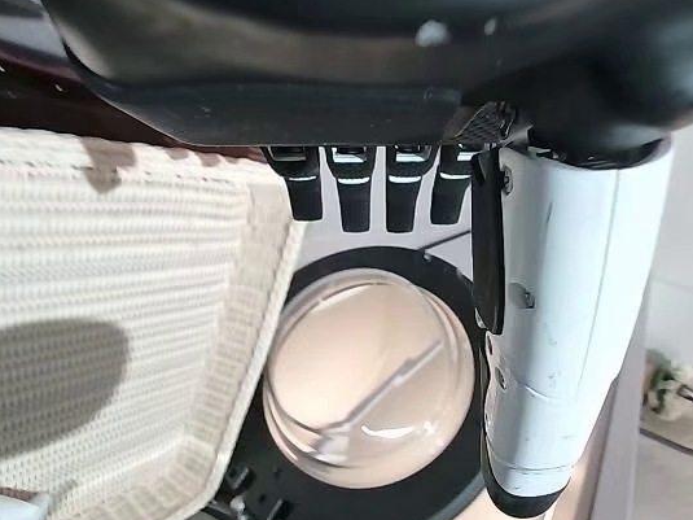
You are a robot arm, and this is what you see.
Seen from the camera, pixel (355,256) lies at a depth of 20 inches.
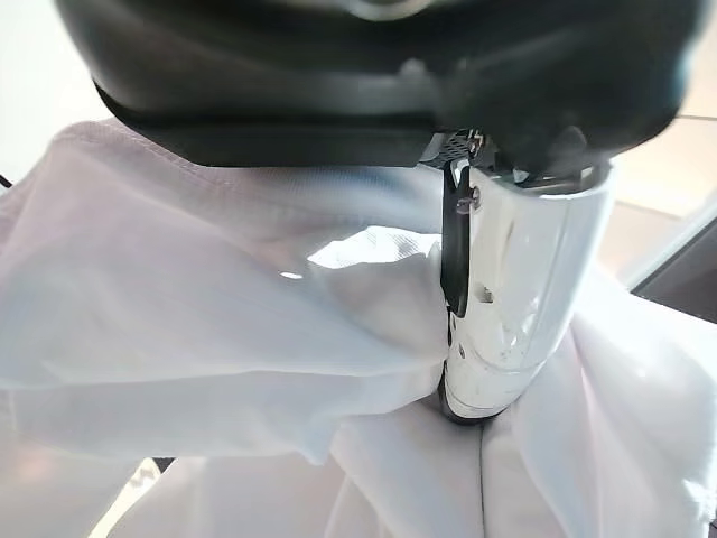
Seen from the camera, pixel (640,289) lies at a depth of 14 inches.
